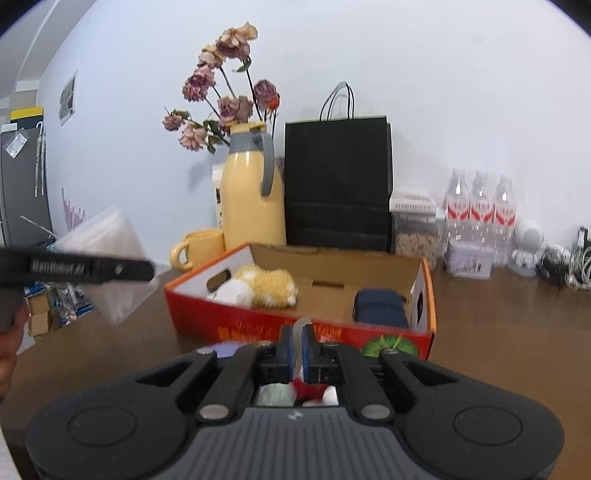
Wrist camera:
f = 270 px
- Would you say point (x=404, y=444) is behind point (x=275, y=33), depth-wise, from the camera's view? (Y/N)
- N
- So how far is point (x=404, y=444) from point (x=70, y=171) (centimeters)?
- 224.4 cm
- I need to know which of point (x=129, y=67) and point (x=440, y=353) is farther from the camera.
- Point (x=129, y=67)
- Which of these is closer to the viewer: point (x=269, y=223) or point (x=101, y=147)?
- Point (x=269, y=223)
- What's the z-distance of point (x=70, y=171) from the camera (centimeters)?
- 138.5 cm
